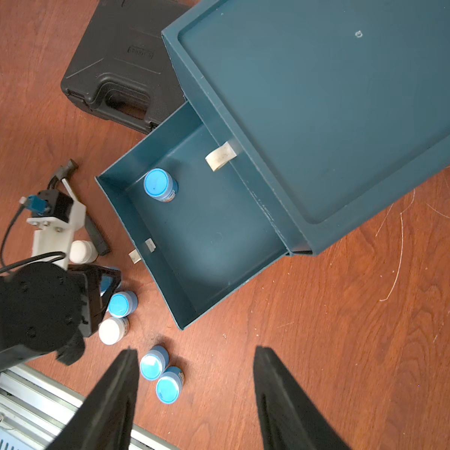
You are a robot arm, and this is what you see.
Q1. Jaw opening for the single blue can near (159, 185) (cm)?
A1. 4.4 cm

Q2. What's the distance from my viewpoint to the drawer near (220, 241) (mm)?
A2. 330 mm

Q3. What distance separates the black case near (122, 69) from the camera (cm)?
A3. 37.4 cm

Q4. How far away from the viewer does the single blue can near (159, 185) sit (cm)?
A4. 31.4 cm

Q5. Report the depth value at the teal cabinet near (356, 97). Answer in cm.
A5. 16.0 cm

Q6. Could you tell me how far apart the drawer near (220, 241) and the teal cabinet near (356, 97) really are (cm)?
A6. 21.0 cm

